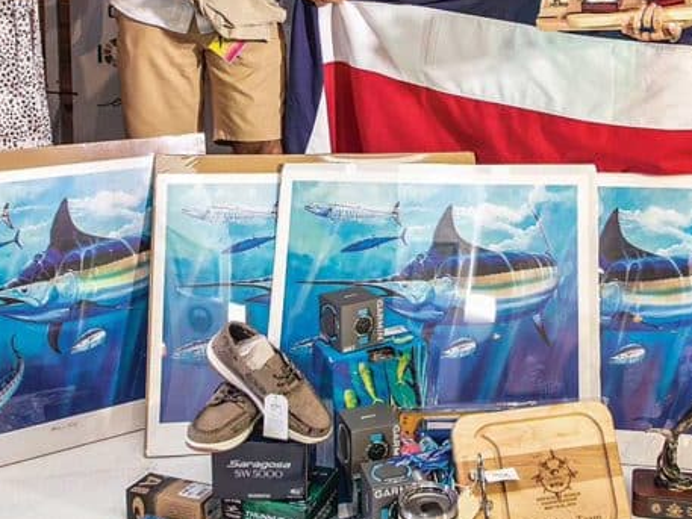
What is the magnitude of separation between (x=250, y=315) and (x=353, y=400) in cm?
38

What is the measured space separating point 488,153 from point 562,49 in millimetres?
317

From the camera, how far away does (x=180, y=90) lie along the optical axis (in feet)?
10.2

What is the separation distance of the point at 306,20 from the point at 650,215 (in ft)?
4.53

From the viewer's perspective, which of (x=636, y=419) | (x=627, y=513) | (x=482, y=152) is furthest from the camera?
(x=482, y=152)

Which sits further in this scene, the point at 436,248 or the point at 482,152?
the point at 482,152

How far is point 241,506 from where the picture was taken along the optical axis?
1.65 m

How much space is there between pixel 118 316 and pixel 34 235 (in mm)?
222

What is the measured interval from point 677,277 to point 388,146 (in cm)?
111

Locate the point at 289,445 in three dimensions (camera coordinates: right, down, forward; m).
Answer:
(-0.08, 0.26, 1.64)

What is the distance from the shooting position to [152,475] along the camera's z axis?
5.86 ft

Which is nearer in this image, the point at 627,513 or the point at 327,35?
the point at 627,513

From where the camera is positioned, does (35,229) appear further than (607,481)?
Yes

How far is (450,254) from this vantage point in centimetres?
197

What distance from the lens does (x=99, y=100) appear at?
3826 millimetres

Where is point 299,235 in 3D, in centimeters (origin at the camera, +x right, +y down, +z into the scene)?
(-8, -4, 202)

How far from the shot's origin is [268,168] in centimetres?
208

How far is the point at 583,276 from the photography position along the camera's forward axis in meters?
1.96

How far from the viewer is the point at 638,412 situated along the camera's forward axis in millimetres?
1946

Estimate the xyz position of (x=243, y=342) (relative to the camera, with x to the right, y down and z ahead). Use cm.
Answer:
(-15, 12, 173)

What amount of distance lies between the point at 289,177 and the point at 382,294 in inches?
11.4

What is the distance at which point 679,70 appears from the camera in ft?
8.29

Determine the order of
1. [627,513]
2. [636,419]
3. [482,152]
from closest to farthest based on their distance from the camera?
1. [627,513]
2. [636,419]
3. [482,152]
